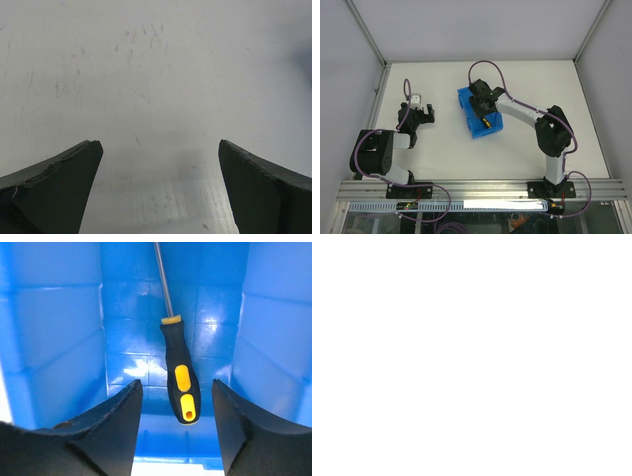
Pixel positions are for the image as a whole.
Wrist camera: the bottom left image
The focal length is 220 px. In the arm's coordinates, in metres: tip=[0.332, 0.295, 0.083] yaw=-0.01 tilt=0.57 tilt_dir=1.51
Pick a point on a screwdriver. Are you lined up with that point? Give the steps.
Screwdriver: pixel (181, 386)
Going straight down, the gripper lands at: (176, 364)
Error right in the picture ~ 0.004 m
Error up in the picture ~ -0.017 m
Picture right, in the arm's axes = (cos(yaw), sin(yaw)) = (cos(-0.01), sin(-0.01)) = (1.000, -0.010)
Picture up, in the arm's axes = (-sin(yaw), cos(yaw)) = (0.010, 1.000)
Move = error right * picture right + error up * picture up = 0.004 * (1.000, -0.010) + (-0.017) * (0.010, 1.000) = (0.004, -0.017) m
Goal = tip + move = (0.332, 0.295) + (0.004, -0.017) = (0.336, 0.278) m
Distance to move = sqrt(0.004**2 + (-0.017)**2) = 0.017 m
Lined up (within 0.02 m)? 0.017 < 0.02, so yes
